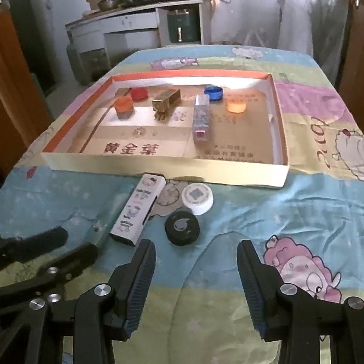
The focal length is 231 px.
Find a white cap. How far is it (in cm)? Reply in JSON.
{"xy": [197, 197], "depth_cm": 21.1}
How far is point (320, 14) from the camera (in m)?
1.15
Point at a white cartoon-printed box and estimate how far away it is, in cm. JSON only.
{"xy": [139, 208], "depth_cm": 21.1}
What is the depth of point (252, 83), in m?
0.36
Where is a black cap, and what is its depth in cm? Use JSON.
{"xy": [182, 227], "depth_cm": 19.2}
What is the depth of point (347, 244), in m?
0.18
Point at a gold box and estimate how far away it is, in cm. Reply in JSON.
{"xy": [167, 101], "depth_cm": 31.5}
